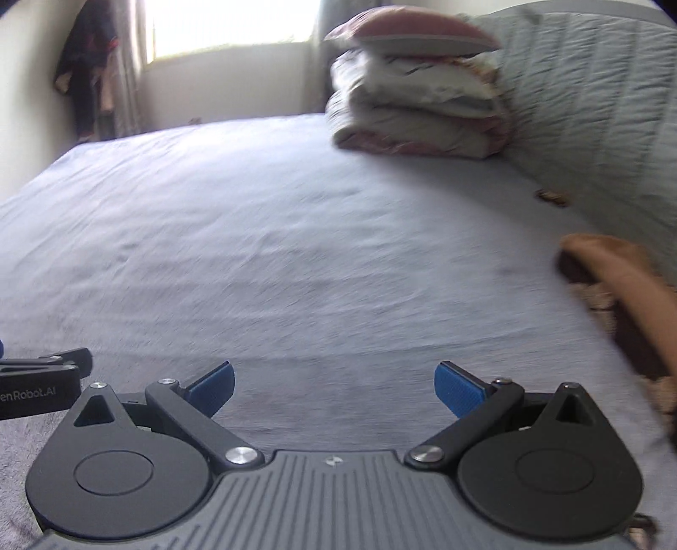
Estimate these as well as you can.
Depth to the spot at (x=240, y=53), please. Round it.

1.84 m.

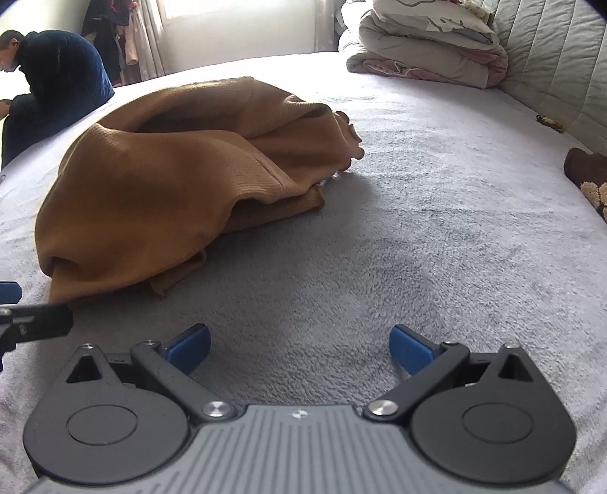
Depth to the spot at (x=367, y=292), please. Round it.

0.17 m.

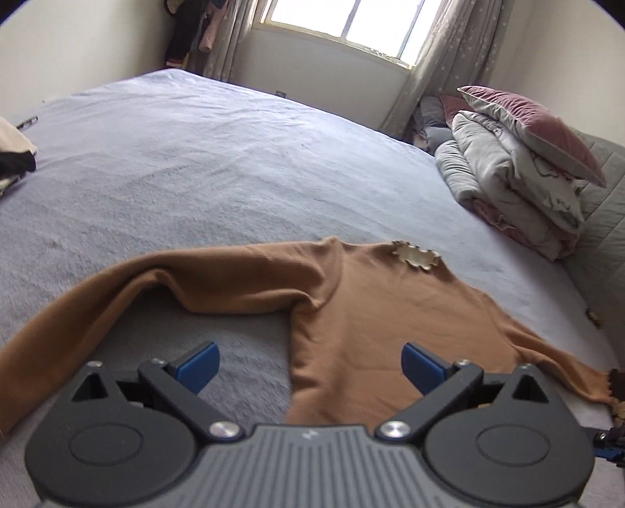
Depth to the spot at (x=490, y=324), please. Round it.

0.36 m.

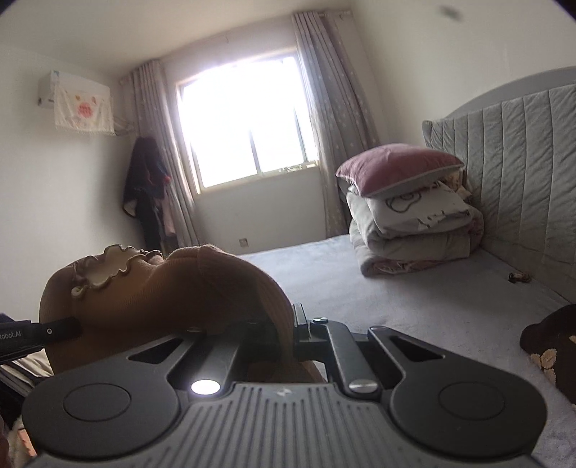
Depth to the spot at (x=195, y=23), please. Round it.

1.81 m.

